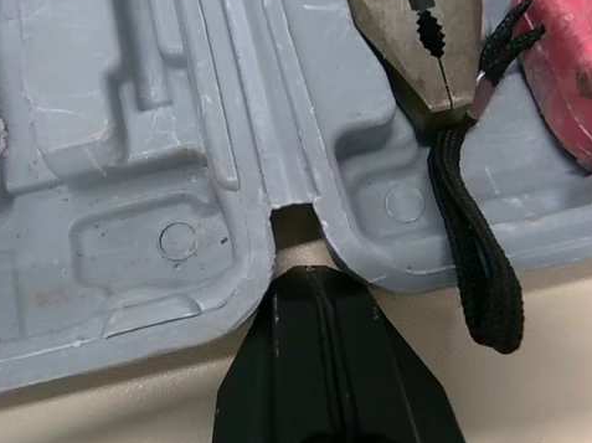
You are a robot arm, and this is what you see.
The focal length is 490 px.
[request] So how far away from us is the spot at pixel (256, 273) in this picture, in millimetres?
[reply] Its depth is about 80mm.
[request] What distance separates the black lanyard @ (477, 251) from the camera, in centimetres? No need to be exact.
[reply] I'd estimate 8cm.
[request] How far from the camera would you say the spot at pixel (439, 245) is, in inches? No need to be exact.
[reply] It's 3in away.
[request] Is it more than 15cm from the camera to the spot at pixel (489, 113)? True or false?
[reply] false
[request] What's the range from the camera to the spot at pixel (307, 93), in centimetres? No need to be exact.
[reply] Its depth is about 9cm.
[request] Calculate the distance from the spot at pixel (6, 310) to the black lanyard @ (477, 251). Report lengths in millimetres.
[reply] Somewhere around 93mm.
